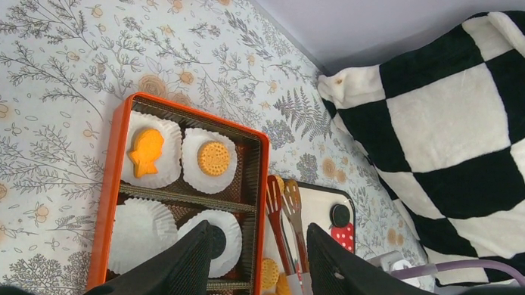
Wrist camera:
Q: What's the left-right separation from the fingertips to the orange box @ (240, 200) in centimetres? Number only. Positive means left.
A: 3.5
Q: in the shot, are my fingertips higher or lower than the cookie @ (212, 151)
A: lower
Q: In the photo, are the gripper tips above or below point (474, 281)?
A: above
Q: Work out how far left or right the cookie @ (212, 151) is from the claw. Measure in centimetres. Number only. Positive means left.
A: 7.1
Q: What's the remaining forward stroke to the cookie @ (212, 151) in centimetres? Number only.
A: 24.7
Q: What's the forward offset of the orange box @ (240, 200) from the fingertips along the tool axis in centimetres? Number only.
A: 21.1
